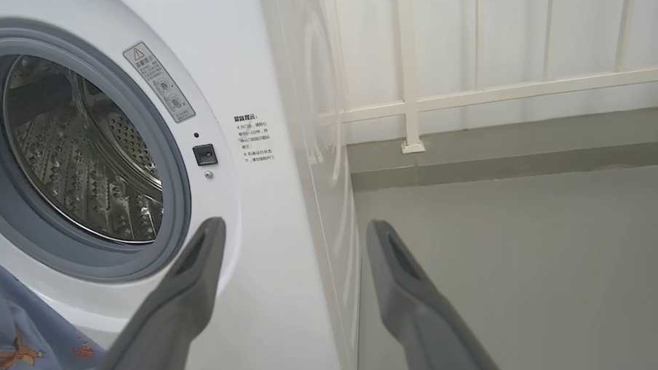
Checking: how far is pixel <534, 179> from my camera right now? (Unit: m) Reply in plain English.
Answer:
The distance from the camera to pixel <534, 179> is 0.950 m.
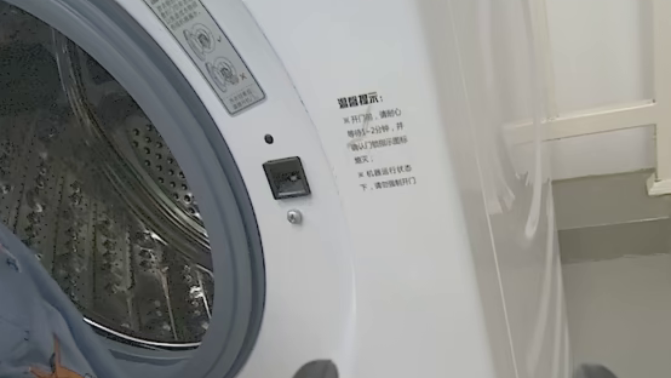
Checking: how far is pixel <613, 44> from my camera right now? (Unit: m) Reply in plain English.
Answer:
The distance from the camera to pixel <613, 44> is 0.861 m.
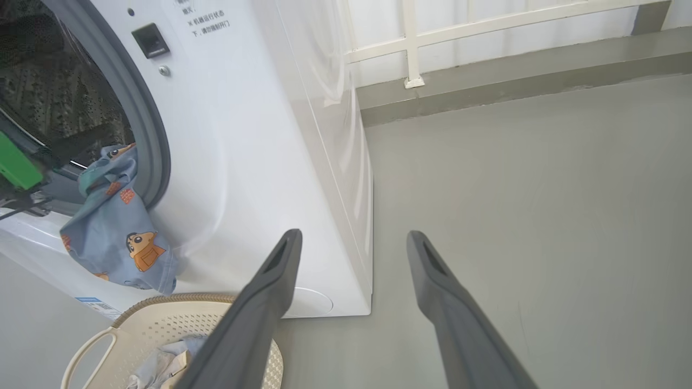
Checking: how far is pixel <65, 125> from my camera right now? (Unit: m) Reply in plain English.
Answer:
The distance from the camera to pixel <65, 125> is 0.436 m.
